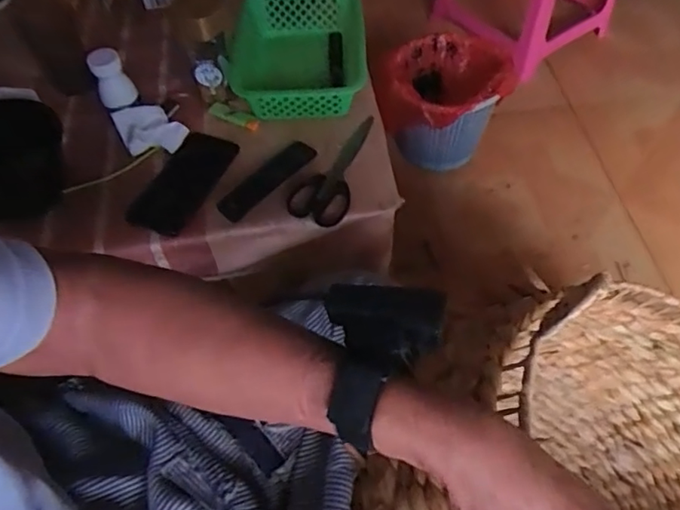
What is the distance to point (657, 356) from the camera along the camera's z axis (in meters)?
0.662

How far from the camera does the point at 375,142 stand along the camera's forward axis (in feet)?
2.501

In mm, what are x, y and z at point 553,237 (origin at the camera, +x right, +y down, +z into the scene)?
(453, -38, 1186)

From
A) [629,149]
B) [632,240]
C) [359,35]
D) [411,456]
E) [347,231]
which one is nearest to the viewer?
[411,456]

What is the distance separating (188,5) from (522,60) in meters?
0.950

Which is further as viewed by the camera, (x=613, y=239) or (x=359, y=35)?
(x=613, y=239)

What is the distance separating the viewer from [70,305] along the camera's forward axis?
33.6 cm

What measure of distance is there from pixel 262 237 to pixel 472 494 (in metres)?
0.468

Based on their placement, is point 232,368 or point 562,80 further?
point 562,80

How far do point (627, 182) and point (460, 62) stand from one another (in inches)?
17.47

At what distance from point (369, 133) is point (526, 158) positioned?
1.943ft

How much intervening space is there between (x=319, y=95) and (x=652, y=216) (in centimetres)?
81.3

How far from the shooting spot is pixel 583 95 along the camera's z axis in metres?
1.355

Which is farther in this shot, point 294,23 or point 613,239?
point 613,239

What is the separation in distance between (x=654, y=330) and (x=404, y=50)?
81.4cm

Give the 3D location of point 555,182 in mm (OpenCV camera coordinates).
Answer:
(463, -156, 1199)

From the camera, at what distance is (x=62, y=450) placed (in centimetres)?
45.7

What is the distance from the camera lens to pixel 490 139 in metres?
1.284

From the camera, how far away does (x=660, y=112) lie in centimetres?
134.5

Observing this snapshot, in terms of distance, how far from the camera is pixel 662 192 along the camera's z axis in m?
1.214

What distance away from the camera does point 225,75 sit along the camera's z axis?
0.812 metres

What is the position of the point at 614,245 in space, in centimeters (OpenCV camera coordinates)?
(55.8, -1.9, 113.9)

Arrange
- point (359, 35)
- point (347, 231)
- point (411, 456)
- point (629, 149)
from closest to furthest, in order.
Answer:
point (411, 456) → point (347, 231) → point (359, 35) → point (629, 149)
